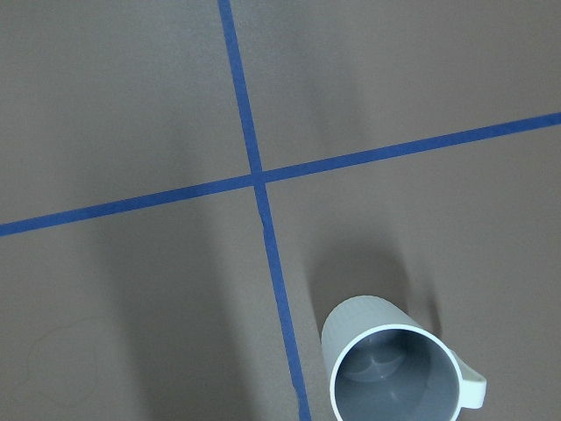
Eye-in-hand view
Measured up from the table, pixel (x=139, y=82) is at 0.0 inches.
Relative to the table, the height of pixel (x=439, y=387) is 2.7 inches.
